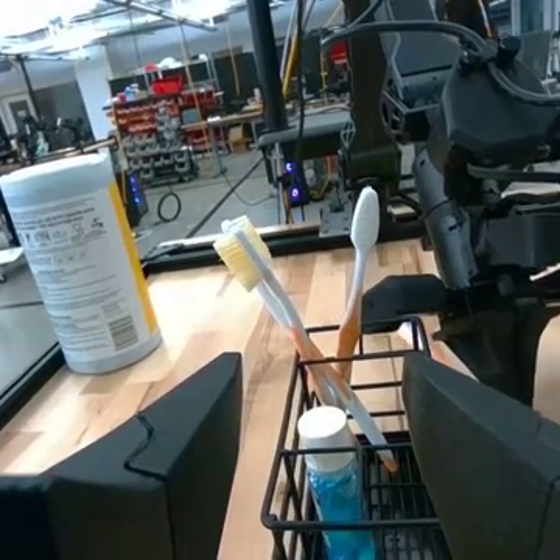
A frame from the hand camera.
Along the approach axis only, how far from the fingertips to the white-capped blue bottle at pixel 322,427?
The white-capped blue bottle at pixel 322,427: 4.0 in.
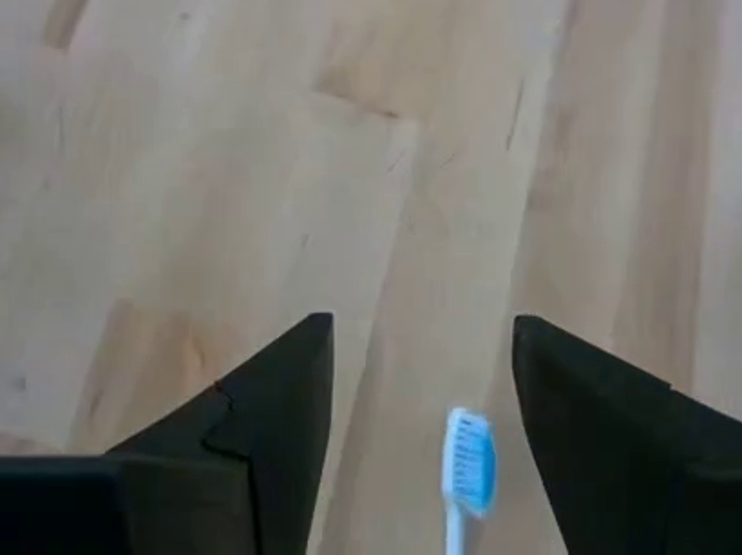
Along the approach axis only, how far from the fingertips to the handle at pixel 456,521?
The handle at pixel 456,521: 2.2 in.
